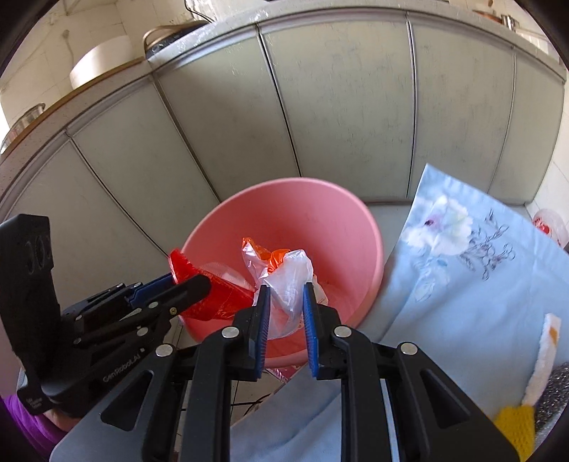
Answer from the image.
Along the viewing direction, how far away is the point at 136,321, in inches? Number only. 3.7
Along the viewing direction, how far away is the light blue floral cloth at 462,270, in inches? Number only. 5.8
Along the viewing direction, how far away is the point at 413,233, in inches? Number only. 7.5
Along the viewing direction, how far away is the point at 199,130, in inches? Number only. 25.8
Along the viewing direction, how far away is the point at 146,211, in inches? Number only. 21.1
